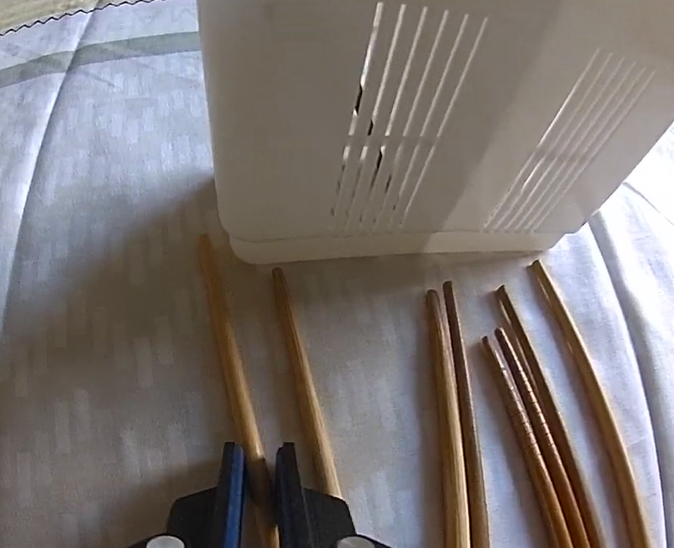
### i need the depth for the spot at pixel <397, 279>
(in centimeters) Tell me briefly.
The spot at pixel <397, 279> sits about 15.9cm away.

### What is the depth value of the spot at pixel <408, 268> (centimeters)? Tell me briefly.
Somewhere near 16.2cm.

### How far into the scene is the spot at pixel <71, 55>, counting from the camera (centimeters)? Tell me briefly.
It's 20.6cm away.

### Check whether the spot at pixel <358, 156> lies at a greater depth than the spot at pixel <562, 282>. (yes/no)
no

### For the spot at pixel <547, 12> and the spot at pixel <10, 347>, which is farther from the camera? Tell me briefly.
The spot at pixel <10, 347> is more distant.

